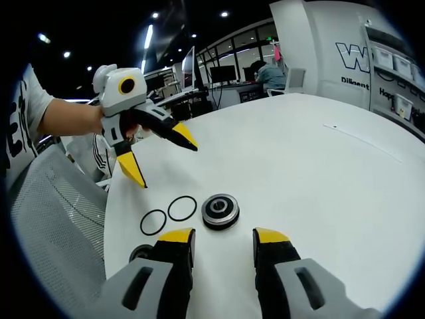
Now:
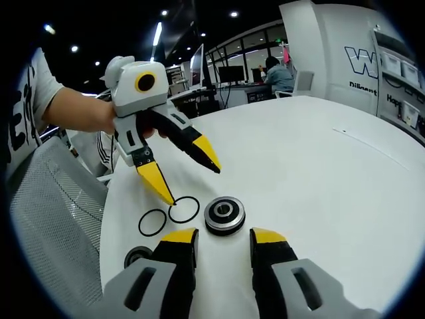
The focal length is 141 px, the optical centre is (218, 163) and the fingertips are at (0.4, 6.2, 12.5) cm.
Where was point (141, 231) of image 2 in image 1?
[143, 231]
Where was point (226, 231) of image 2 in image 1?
[222, 225]
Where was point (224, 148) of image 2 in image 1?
[217, 147]
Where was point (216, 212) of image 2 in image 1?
[212, 208]
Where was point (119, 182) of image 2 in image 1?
[117, 185]
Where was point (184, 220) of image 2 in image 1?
[184, 218]
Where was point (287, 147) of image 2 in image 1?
[278, 144]
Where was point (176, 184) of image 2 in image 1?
[173, 183]
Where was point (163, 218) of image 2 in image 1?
[163, 217]
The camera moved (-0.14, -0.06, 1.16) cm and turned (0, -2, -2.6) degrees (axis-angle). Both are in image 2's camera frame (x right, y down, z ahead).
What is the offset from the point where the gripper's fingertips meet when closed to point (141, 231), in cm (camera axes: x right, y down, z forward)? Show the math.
Match in image 1: (143, 231)
Lens distortion: too large to triangulate
Depth by eye ≈ 14.3 cm
Right of the camera ≈ -9.6 cm
Down from the camera ≈ 8.5 cm
From the fingertips = (right, down, depth) - fingertips = (-9.6, 8.5, 14.3) - (0.4, 6.2, 12.5) = (-10.0, 2.3, 1.8) cm
Between the fingers? no
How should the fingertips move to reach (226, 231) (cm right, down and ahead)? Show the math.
Match in image 1: (222, 225)
Lens distortion: small
Corrected for the turn = (222, 225) rotated by (0, 2, 2.6) degrees = (224, 225)
Parallax in y = 225 - 231 = -6 px, too small to triangulate
Depth by eye ≈ 12.2 cm
Right of the camera ≈ 0.7 cm
Down from the camera ≈ 6.3 cm
From the fingertips = (right, down, depth) - fingertips = (0.7, 6.3, 12.2) - (0.4, 6.2, 12.5) = (0.3, 0.1, -0.3) cm
Between the fingers? yes
